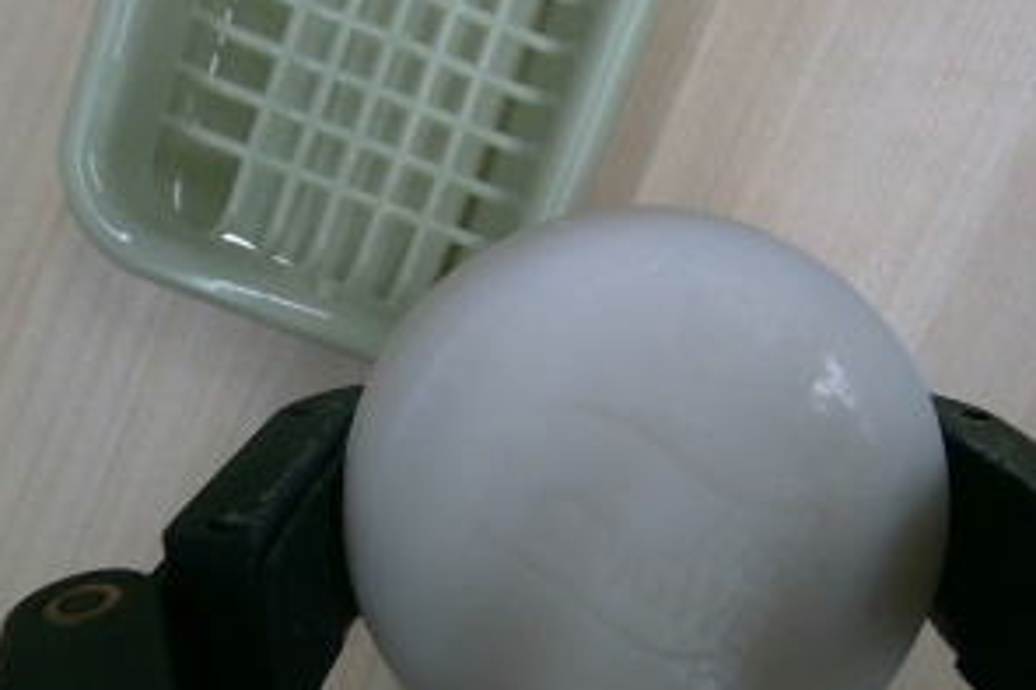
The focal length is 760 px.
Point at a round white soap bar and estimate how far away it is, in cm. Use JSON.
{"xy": [645, 495], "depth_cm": 7.3}
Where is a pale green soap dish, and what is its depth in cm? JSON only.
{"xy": [334, 120], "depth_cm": 14.5}
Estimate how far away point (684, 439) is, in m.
0.07
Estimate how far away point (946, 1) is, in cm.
15.8
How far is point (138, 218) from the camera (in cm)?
13.1
